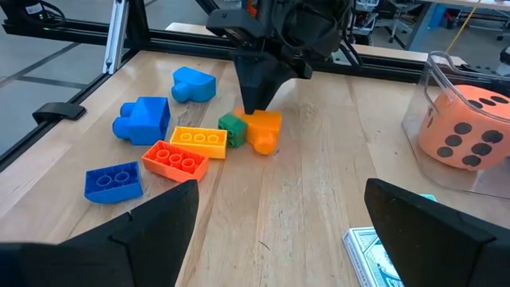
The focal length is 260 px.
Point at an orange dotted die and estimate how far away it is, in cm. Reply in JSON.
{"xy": [464, 134], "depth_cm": 29.6}
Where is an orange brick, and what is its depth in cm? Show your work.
Location: (169, 160)
Opposite edges: (146, 152), (204, 174)
Span in pixels = √((204 - 146)² + (174 - 152)²) = 62 px
Real span ≈ 6.8 cm
Depth = focal length · real span / span in pixels = 260 · 6.8 / 62 = 28.5 cm
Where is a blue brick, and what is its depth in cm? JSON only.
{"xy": [112, 182], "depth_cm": 25.1}
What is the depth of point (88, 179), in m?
0.247
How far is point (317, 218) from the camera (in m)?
0.262
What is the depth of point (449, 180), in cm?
31.5
